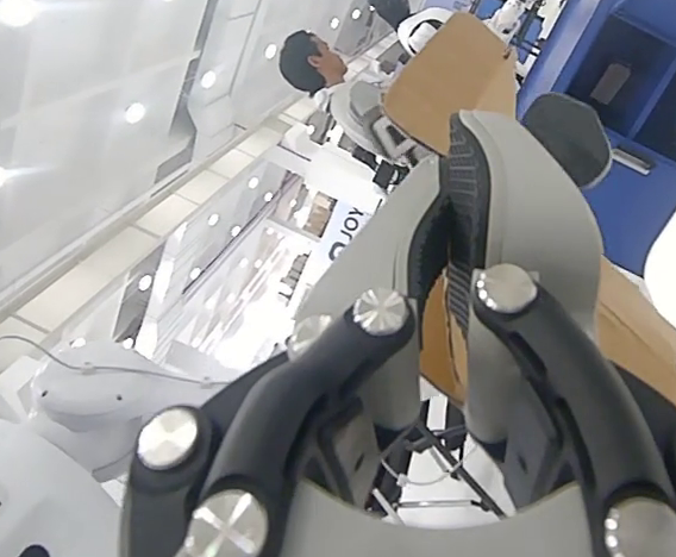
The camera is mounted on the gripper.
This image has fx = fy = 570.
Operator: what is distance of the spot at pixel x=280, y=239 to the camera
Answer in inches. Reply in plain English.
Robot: Relative to the camera, the spot at pixel x=280, y=239 sits at a depth of 277.5 in.
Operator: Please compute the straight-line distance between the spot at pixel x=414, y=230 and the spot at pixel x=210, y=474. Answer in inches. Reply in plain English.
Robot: Between the spot at pixel x=414, y=230 and the spot at pixel x=210, y=474, the distance is 2.1 in.
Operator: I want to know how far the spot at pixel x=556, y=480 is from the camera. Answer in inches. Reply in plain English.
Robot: Judging by eye, the spot at pixel x=556, y=480 is 3.1 in from the camera.
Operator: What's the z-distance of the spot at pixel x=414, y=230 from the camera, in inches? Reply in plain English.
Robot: The spot at pixel x=414, y=230 sits 4.2 in from the camera.
